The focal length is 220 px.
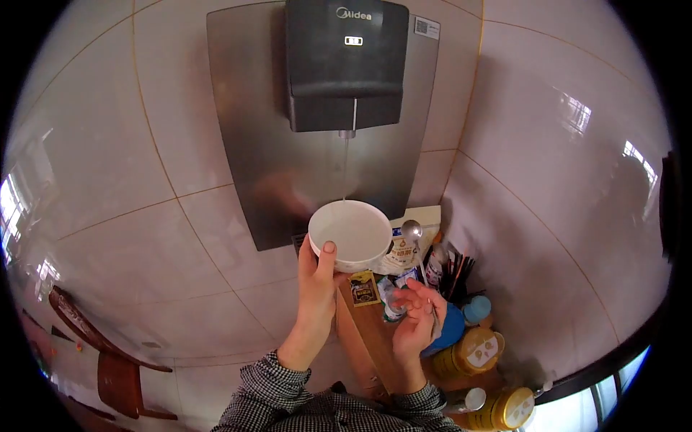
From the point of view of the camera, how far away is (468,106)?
485 mm

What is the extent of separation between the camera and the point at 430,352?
1.487ft

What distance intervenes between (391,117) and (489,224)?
480 mm

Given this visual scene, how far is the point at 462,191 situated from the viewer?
2.015ft

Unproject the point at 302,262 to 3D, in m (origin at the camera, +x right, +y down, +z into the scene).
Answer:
(-0.055, 0.083, 0.327)

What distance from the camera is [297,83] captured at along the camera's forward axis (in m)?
0.214

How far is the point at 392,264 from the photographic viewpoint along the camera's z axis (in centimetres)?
71.7

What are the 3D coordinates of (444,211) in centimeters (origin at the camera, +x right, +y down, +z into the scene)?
(36.9, 1.2, 71.2)

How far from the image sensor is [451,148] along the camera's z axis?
1.873 feet

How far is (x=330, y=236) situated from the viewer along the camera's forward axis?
38.0 centimetres

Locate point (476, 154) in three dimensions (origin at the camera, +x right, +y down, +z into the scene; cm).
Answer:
(38.1, -14.8, 51.6)

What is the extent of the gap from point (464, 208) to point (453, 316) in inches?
13.16

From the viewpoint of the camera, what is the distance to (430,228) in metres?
0.632

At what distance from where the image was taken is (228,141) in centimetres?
26.5

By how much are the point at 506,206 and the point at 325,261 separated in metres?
0.516
